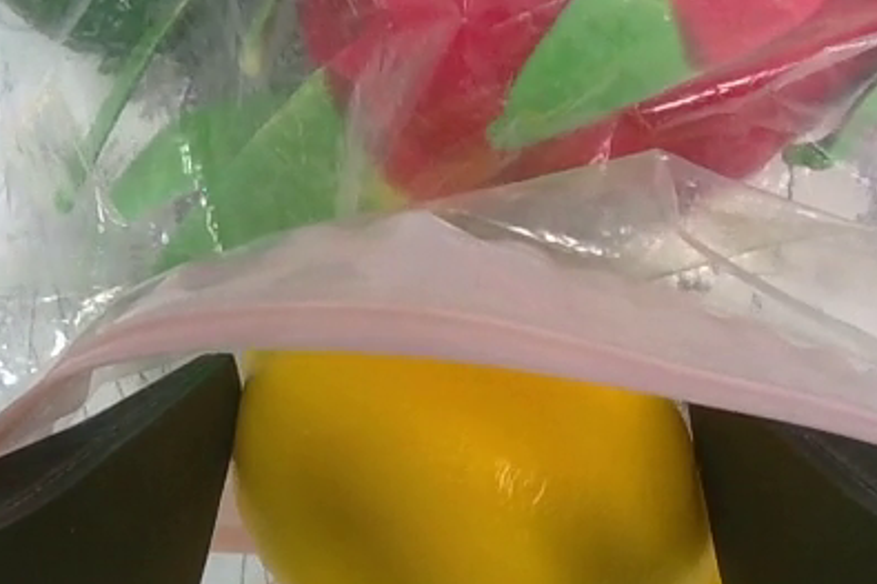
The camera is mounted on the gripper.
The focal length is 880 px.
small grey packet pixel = Not found.
